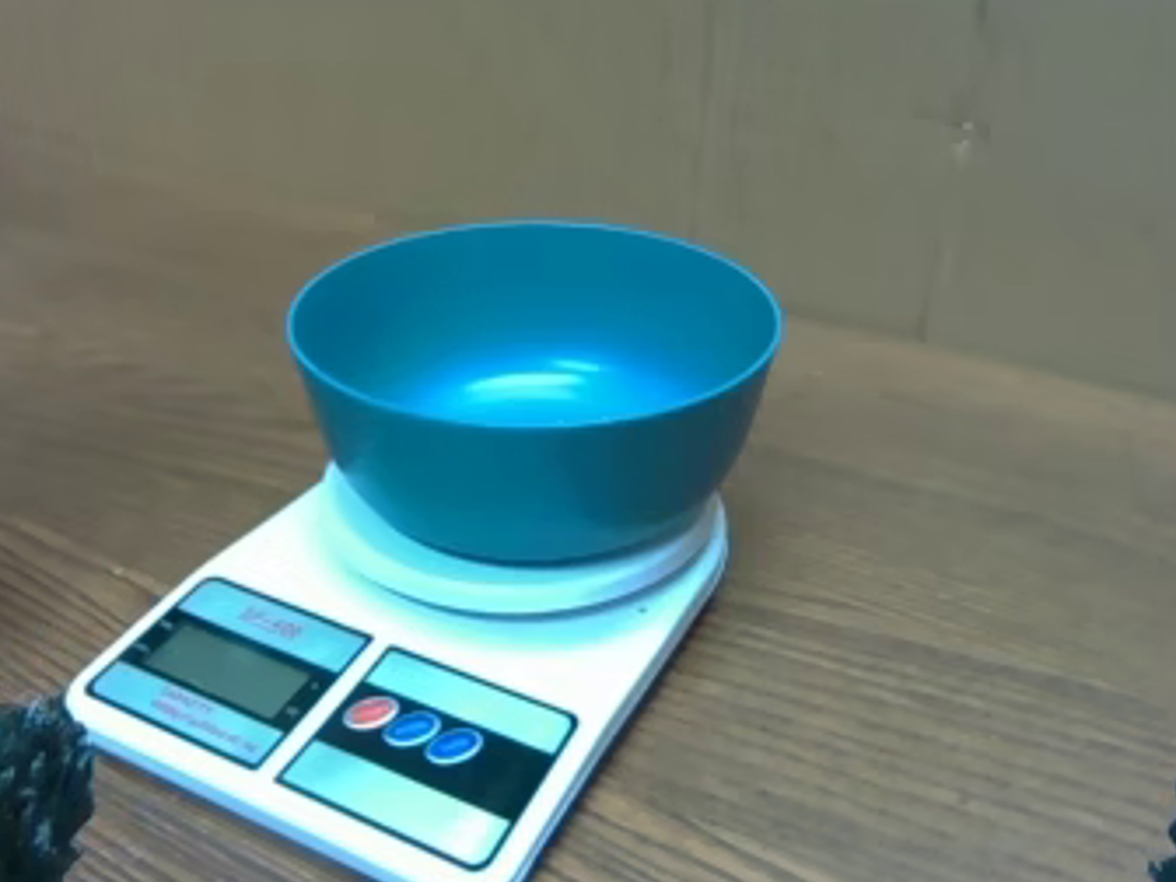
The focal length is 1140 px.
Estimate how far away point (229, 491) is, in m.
0.465
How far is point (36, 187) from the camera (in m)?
0.802
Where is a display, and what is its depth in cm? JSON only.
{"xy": [215, 666], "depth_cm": 34.4}
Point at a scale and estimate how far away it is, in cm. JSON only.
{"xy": [369, 687], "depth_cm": 33.8}
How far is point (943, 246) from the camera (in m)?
0.621
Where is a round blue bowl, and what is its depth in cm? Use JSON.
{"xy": [533, 355], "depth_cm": 46.8}
